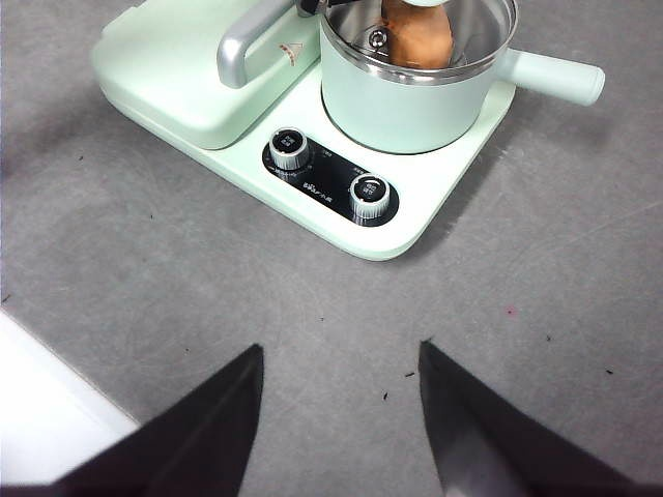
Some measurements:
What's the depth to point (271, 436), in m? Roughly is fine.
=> 0.37 metres
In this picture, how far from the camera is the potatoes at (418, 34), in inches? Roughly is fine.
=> 15 inches
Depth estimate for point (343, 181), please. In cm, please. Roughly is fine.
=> 41 centimetres
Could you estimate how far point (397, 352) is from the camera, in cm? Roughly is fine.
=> 40 centimetres
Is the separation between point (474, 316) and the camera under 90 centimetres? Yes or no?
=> yes
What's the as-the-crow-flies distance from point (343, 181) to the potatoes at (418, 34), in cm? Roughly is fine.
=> 13 centimetres
